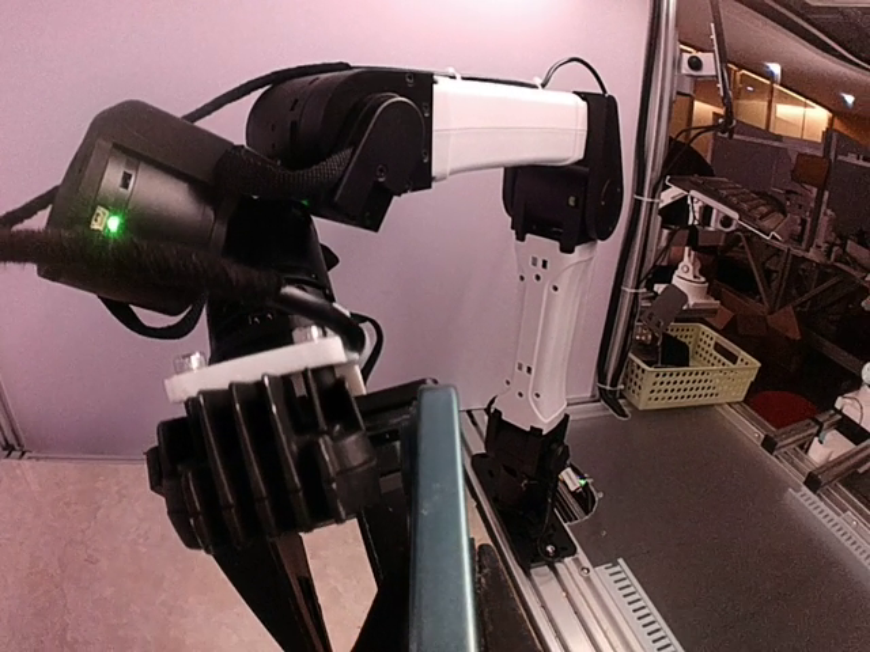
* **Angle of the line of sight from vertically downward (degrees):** 66
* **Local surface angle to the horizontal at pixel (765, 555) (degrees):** 0
